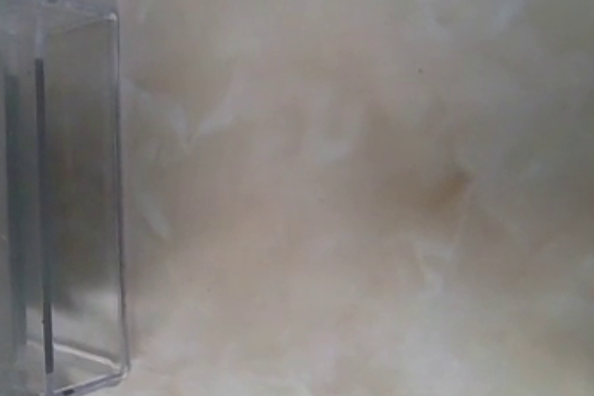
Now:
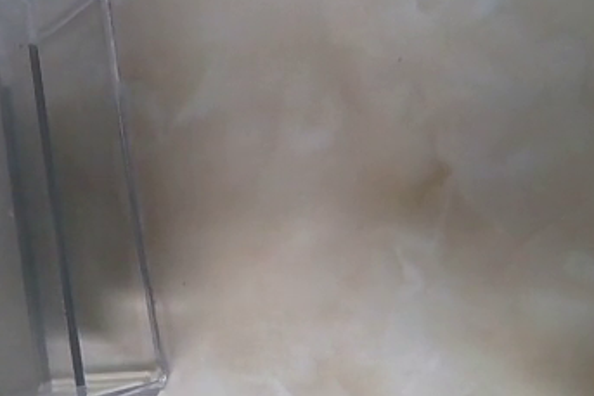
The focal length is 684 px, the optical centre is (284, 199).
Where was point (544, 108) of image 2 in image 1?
[560, 118]
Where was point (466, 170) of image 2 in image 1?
[485, 178]
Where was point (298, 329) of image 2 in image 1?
[321, 332]
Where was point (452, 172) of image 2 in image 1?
[471, 179]
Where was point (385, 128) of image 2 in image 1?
[405, 138]
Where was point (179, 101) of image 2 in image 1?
[202, 111]
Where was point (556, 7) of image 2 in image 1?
[571, 23]
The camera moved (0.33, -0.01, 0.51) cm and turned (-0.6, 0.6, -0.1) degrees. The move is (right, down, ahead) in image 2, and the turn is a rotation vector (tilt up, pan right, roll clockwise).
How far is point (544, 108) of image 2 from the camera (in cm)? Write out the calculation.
Match in image 1: (560, 118)
Lens distortion: small
Corrected for the turn = (560, 118) rotated by (0.6, -0.6, 0.1) degrees = (552, 112)
Disparity in x = 552 - 544 = 8 px, too small to triangulate
Depth by eye ~ 10.3 cm
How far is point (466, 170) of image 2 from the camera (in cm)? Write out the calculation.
Match in image 1: (485, 178)
Lens distortion: small
Corrected for the turn = (485, 178) rotated by (0.6, -0.6, 0.1) degrees = (477, 171)
Disparity in x = 477 - 466 = 11 px
Pixels from centre = 477 - 284 = 193 px
Depth = (focal length * move right - pixels from centre * move ahead) / disparity = (684 * 0.33 - 193 * 0.51) / 11 = (225.72 - 98.43) / 11 = 127.29 / 11 = 11.6 cm
